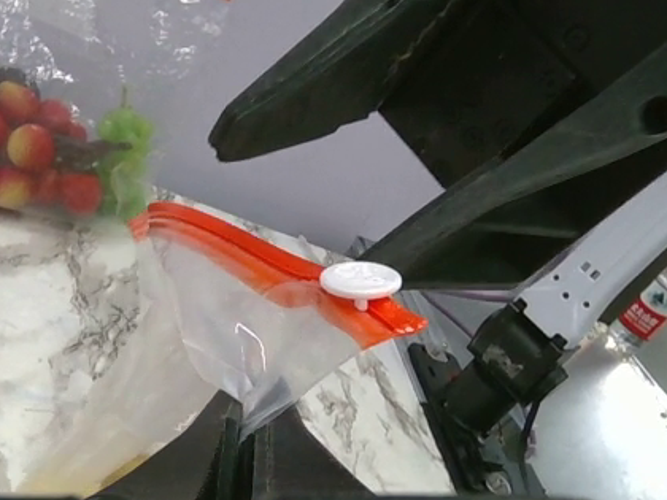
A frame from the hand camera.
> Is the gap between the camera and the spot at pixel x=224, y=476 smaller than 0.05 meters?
No.
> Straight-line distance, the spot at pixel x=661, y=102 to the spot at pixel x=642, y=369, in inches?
42.7
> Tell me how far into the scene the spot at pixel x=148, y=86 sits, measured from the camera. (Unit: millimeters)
559
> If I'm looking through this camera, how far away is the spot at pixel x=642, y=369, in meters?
1.091
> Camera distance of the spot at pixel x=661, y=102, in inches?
5.4
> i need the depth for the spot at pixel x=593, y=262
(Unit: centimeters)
56.3
